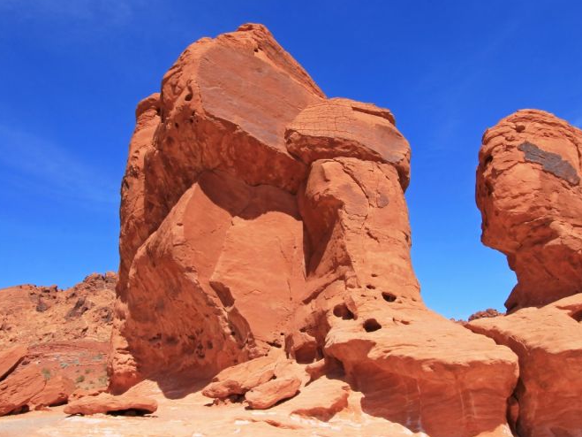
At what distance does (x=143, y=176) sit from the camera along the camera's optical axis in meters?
16.8

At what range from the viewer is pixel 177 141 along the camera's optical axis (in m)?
13.8

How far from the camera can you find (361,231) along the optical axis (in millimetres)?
11791

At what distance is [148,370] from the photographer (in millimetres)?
14567

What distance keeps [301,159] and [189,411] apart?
6583 mm

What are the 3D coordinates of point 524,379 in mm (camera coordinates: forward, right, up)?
(8773, 3810, -2618)

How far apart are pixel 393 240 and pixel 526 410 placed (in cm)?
456

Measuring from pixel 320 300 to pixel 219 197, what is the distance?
3.81 metres

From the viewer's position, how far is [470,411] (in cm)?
823

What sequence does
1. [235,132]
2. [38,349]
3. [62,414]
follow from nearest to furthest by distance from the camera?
1. [62,414]
2. [235,132]
3. [38,349]

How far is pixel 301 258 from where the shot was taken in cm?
1316

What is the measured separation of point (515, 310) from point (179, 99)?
30.7ft

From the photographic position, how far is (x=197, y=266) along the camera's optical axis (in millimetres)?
12410

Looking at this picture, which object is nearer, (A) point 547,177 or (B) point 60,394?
(A) point 547,177

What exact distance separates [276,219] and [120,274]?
6.64 metres

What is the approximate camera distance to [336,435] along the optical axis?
7.64 meters

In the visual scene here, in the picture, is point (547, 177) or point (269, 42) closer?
point (547, 177)

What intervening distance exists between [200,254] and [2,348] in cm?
3751

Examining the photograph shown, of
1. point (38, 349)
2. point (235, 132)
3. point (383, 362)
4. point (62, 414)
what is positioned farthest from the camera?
point (38, 349)

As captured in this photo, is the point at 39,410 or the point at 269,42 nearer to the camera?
the point at 39,410

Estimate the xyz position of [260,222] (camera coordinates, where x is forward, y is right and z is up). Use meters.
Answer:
(13.34, -0.76, -0.10)

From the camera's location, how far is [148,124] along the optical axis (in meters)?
18.3

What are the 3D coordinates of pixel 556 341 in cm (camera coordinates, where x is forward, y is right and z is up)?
(854, 423, -195)
